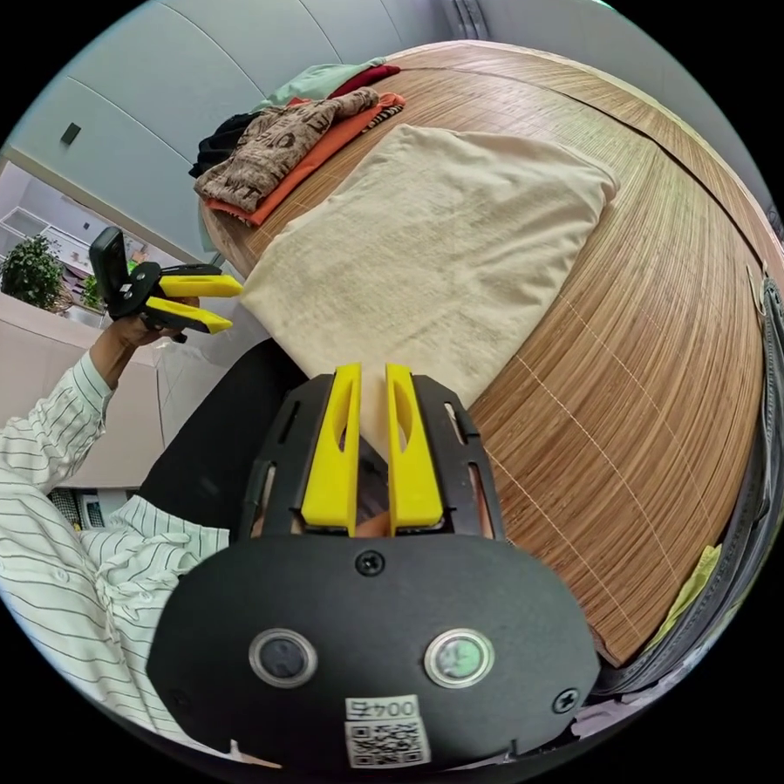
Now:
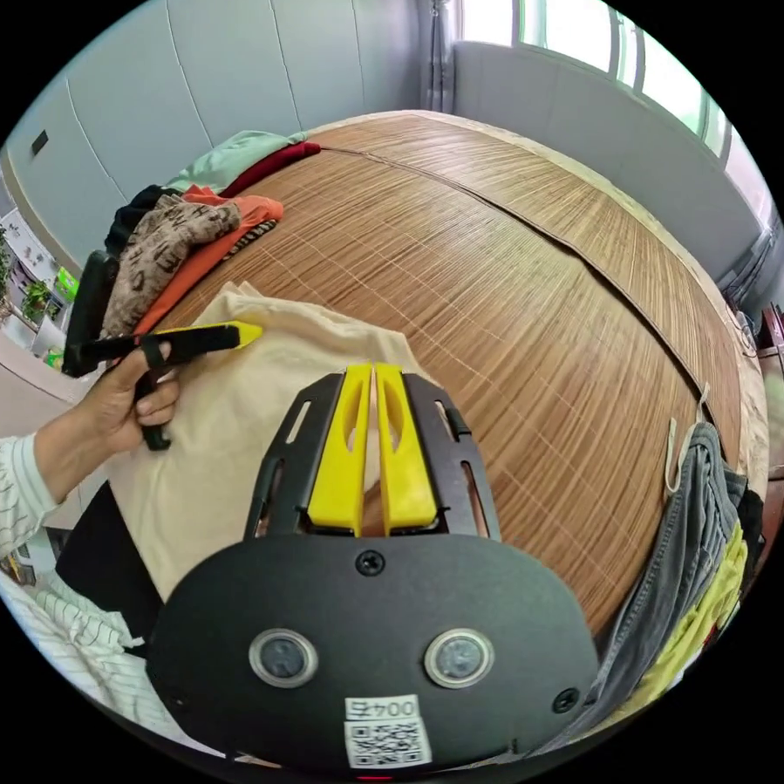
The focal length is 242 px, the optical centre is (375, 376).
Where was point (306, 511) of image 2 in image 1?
on the gripper
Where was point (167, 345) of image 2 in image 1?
moved
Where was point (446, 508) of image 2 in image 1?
on the gripper
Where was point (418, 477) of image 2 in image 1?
moved
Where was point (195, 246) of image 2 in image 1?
[337, 117]
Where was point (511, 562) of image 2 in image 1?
on the gripper
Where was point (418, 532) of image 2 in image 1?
on the gripper
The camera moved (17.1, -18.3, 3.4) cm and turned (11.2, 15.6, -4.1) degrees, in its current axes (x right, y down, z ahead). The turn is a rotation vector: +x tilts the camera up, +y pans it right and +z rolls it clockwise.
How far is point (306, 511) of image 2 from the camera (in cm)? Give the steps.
Same point in image 1: it moves with the camera, so can't triangulate
Depth ≈ 6.0 cm
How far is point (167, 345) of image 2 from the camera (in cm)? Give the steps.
Same point in image 1: it moved, so can't triangulate
Depth ≈ 17.0 cm
